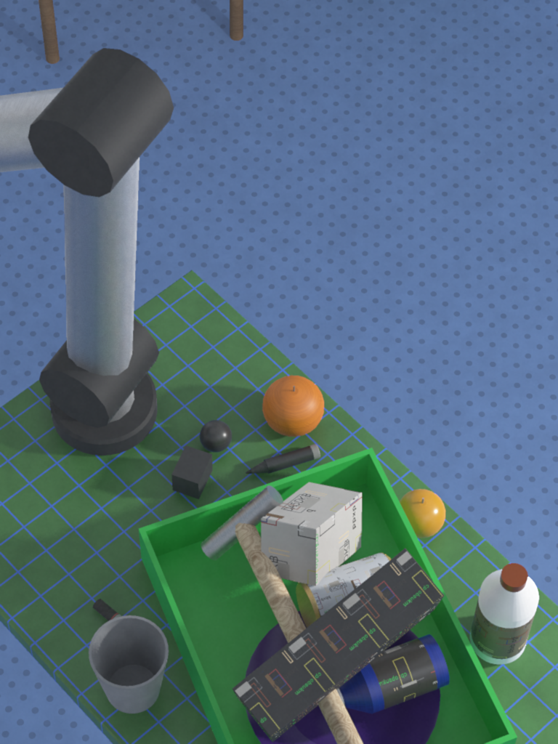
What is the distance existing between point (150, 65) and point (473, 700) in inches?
79.64

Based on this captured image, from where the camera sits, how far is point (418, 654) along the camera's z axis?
2168mm

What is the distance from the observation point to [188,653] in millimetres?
2188

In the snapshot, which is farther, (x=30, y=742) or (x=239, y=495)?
(x=30, y=742)

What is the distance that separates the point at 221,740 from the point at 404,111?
1965 millimetres

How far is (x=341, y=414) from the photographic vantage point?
2437 mm

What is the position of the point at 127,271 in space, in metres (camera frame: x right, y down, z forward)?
(-0.167, -0.111, 2.123)

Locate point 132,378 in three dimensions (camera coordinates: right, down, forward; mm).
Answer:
(-177, 7, 2323)

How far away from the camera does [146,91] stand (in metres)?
1.907

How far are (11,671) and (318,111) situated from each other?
1.325 meters

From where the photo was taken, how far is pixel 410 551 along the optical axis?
2.282m

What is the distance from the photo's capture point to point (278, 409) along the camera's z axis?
7.769 feet

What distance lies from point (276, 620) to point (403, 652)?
7.07 inches

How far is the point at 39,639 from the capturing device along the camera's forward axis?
226.2 centimetres

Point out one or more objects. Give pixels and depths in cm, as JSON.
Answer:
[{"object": "box", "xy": [338, 644], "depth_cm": 200.8}]

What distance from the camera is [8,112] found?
1941 mm

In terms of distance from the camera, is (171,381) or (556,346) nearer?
(171,381)
